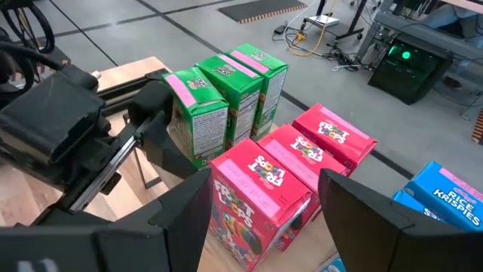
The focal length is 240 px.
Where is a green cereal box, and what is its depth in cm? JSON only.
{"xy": [237, 81], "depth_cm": 26.8}
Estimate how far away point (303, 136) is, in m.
0.222
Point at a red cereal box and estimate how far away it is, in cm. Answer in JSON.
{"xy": [296, 152], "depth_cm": 20.7}
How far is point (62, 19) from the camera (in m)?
2.599
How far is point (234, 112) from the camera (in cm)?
28.1
